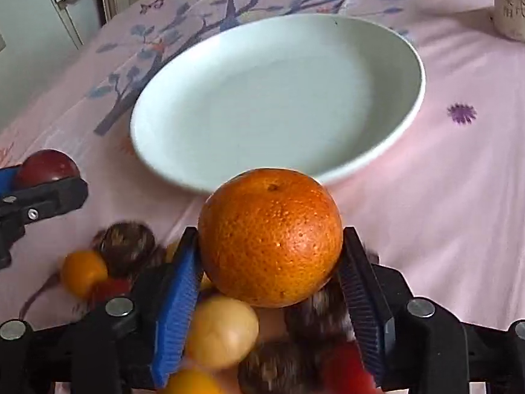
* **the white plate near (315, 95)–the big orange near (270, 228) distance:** 24.5 centimetres
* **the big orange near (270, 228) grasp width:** 4.2 centimetres
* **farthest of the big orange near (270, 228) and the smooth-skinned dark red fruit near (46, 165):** The smooth-skinned dark red fruit
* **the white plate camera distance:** 33.3 centimetres
